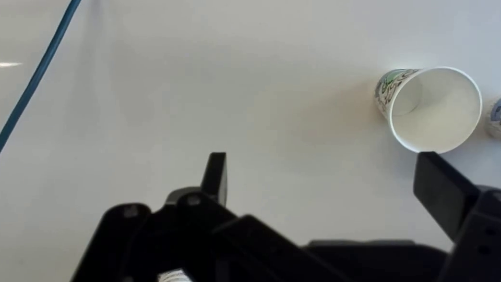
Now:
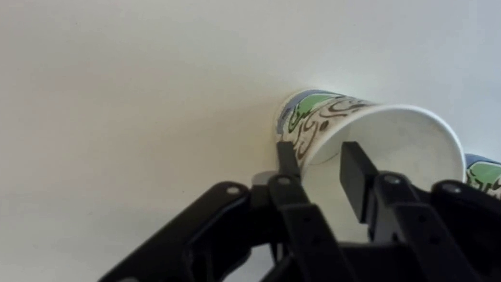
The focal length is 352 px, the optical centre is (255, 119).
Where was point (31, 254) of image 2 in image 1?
[244, 185]
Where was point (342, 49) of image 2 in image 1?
[409, 42]
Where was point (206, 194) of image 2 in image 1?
on the gripper
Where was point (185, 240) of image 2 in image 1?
on the gripper
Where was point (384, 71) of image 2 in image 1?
[439, 50]
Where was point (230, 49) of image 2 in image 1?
[342, 54]
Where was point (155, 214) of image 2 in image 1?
[309, 156]
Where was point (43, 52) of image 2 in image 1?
[244, 73]
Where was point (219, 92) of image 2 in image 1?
[338, 79]
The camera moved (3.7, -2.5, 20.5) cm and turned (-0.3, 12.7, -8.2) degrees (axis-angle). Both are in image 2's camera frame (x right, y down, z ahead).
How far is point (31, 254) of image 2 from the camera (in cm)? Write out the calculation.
In image 1: (244, 185)
Lens distortion: small
Without the rotation = (244, 185) rotated by (0.3, -12.7, 8.2) degrees = (155, 177)
Parallax in x = 155 - 31 = 124 px
Pixels from centre = 155 - 255 = -100 px
Depth = (focal length * move right - pixels from centre * move ahead) / parallax = (352 * 3.7 - (-100) * 20.5) / 124 = (1302.4 - (-2050)) / 124 = 3352.4 / 124 = 27.0 cm
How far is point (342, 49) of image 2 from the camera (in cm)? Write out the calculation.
In image 1: (409, 42)
Lens distortion: small
Without the rotation = (409, 42) rotated by (0.3, -12.7, 8.2) degrees = (332, 61)
Parallax in y = 61 - 49 = 12 px
Pixels from centre = 61 - 119 = -58 px
Depth = (focal length * move down - pixels from centre * move ahead) / parallax = (352 * (-2.5) - (-58) * 20.5) / 12 = (-880 - (-1189)) / 12 = 309 / 12 = 25.8 cm
